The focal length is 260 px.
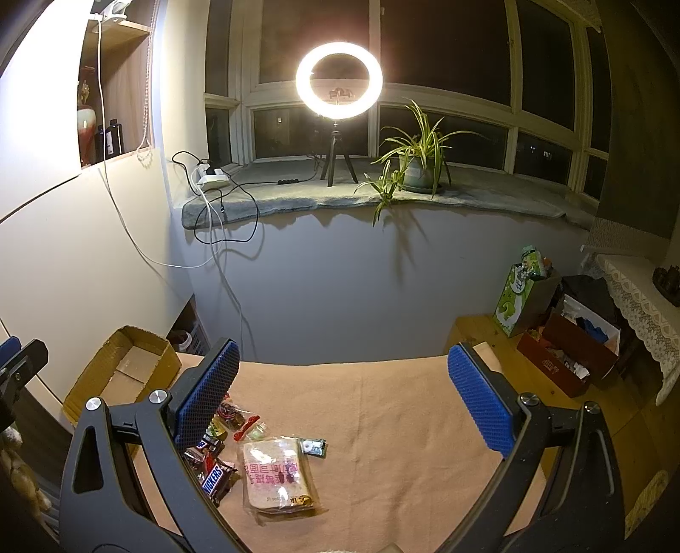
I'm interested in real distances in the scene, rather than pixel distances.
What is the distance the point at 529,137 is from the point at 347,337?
57.11 inches

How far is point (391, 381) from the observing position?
40.8 centimetres

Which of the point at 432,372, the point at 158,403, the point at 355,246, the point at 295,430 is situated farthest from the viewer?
the point at 355,246

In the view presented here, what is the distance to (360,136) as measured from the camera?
1220 mm

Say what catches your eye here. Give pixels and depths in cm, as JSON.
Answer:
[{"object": "small black tripod", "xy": [332, 149], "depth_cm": 73.5}, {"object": "grey stone windowsill", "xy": [467, 194], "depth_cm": 71.7}, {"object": "potted green spider plant", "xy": [419, 163], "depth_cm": 63.5}]

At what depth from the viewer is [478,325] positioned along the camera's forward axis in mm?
831

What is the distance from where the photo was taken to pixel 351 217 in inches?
27.41

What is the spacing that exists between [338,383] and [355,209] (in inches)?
17.65

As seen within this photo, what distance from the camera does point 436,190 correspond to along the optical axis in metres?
0.715

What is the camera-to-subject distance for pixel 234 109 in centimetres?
107.0

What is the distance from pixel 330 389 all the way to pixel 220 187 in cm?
70.8

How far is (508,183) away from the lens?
94.8cm

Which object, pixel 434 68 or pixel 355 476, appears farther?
pixel 434 68

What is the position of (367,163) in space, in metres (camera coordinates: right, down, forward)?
(0.113, -0.457, 1.052)

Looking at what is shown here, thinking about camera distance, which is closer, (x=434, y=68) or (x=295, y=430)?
(x=295, y=430)

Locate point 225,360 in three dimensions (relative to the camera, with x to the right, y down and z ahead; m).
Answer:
(-0.047, 0.037, 0.096)

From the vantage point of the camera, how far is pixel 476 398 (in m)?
0.082

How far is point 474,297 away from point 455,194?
0.362 metres
